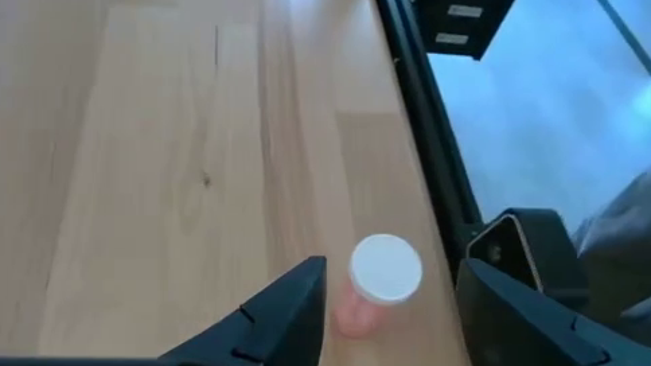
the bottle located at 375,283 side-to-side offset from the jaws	Left 2 millimeters
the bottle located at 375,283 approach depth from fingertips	47 millimeters
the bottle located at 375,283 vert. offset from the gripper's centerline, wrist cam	Down 29 millimeters
